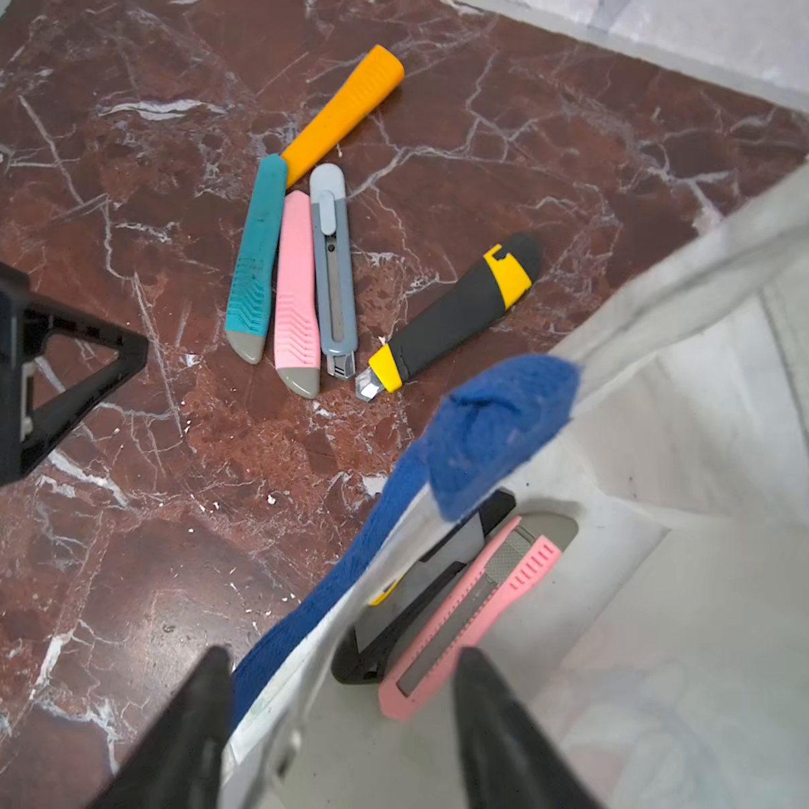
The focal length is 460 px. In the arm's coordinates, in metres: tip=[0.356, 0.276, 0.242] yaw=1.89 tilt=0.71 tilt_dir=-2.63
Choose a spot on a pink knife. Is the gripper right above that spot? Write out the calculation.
Pink knife: at (297, 344)
Where the gripper would land: (392, 567)
Gap right in the picture ≈ -0.067 m
Gap up in the picture ≈ 0.148 m
Picture right, in the arm's axes = (cos(yaw), sin(yaw)) = (cos(1.89), sin(1.89)) = (-0.314, 0.949)
Picture up, in the arm's axes = (-sin(yaw), cos(yaw)) = (-0.949, -0.314)
Move = gap right · picture right + gap up · picture up = -0.067 · (-0.314, 0.949) + 0.148 · (-0.949, -0.314) = (-0.119, -0.110) m
Target = tip + move = (0.356, 0.276) + (-0.119, -0.110) = (0.237, 0.166) m
Distance to move = √((-0.119)² + (-0.110)²) = 0.162 m
Lined up (within 0.02 m)? 0.162 ≥ 0.02, so no
